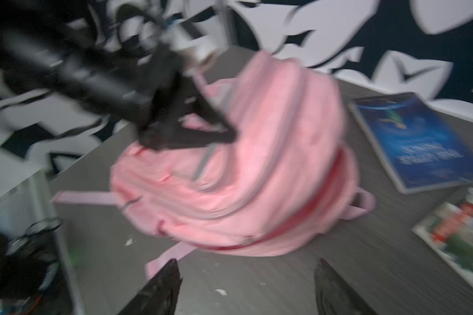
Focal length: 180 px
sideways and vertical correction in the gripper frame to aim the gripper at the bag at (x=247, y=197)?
right: 0.1 cm / down: 3.6 cm
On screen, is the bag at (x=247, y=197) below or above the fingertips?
above
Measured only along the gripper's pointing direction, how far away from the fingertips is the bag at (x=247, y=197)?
10.3 cm
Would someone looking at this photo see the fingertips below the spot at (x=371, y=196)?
yep
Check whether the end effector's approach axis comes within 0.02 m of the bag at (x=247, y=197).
nope
